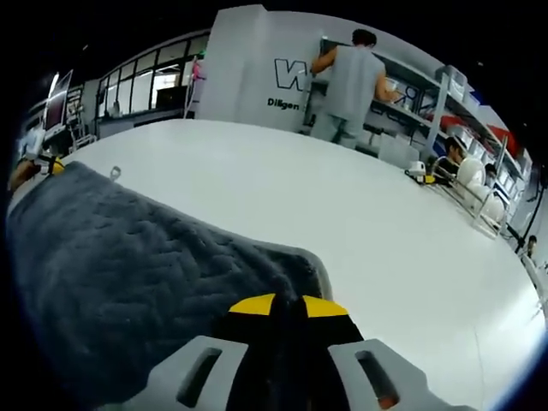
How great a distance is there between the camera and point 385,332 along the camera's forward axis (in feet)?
0.345

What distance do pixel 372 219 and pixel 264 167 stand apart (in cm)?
21.9

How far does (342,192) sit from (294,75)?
96.17 inches

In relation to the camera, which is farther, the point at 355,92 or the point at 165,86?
the point at 165,86

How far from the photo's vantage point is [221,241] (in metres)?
0.149

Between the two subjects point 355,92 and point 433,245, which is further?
point 355,92

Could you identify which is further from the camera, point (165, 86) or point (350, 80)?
point (165, 86)

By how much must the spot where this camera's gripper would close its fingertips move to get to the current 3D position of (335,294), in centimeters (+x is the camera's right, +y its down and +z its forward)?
(3.1, 1.1, 0.4)

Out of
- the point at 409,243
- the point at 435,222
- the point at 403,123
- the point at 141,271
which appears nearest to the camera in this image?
the point at 141,271

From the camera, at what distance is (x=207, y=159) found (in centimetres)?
33.3

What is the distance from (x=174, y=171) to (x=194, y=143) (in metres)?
0.210

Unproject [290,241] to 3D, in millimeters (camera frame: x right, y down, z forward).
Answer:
(8, 29, 180)

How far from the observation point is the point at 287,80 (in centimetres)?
197.9

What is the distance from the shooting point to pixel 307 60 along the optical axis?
177.8 centimetres

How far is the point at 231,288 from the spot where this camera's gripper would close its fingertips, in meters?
0.049

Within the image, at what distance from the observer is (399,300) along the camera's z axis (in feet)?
0.437

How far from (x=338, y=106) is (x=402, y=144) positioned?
59.9 centimetres

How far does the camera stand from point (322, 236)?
198mm

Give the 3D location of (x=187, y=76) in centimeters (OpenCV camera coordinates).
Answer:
(-187.5, -269.6, 242.1)

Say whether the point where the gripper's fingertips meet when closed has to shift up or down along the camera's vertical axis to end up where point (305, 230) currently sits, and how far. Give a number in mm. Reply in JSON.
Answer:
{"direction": "up", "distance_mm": 36}

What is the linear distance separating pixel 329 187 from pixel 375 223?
4.49 inches

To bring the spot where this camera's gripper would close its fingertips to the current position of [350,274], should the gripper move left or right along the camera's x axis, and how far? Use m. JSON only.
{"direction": "right", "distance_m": 0.053}

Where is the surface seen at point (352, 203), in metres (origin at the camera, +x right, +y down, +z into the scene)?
(0.114, -0.017, 0.285)

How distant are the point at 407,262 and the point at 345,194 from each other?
6.49 inches

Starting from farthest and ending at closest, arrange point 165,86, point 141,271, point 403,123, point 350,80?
point 165,86
point 403,123
point 350,80
point 141,271

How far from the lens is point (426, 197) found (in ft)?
1.526

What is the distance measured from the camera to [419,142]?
6.278ft
